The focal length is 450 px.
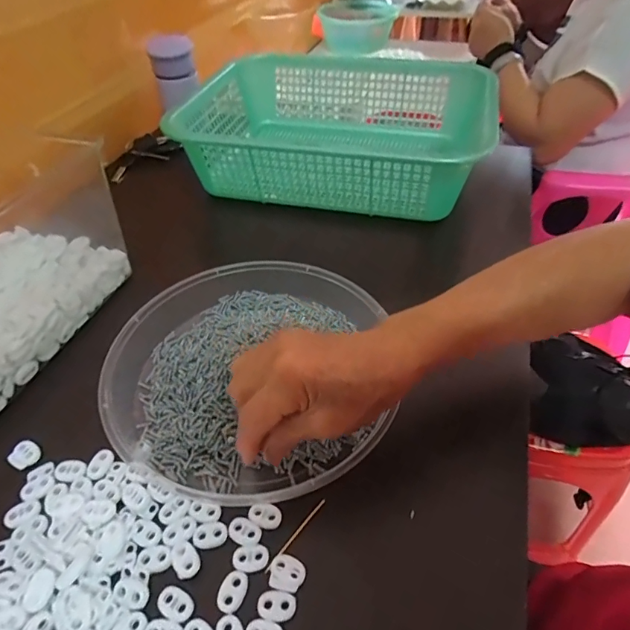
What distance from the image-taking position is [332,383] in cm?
25.1

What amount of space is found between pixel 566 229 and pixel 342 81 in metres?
0.593

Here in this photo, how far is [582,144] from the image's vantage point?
902 mm

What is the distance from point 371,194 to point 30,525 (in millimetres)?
440

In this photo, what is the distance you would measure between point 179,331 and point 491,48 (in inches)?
36.05

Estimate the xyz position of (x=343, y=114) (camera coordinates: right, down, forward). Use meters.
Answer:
(0.046, -0.322, 0.715)

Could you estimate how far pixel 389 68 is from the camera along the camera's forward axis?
2.185 ft

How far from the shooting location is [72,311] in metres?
0.418

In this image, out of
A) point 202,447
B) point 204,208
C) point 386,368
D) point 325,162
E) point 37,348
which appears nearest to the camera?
point 386,368

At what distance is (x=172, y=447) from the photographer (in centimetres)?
33.6

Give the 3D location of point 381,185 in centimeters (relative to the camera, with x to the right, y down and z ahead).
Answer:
(7.5, -14.6, 50.3)

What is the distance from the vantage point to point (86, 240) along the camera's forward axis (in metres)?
0.482

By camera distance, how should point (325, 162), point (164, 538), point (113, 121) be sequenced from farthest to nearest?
point (113, 121), point (325, 162), point (164, 538)

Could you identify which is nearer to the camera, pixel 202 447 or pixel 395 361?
pixel 395 361

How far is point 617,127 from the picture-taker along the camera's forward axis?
863mm

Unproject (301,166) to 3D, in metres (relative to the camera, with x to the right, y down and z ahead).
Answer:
(-0.016, -0.169, 0.508)

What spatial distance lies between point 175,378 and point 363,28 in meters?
1.388

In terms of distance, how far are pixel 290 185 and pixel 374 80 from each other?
26.5cm

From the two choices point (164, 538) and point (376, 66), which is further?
point (376, 66)

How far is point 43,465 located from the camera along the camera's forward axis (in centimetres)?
33.5

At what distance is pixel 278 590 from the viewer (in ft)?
0.892

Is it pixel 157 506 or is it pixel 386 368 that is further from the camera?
pixel 157 506

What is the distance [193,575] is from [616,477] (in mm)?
699
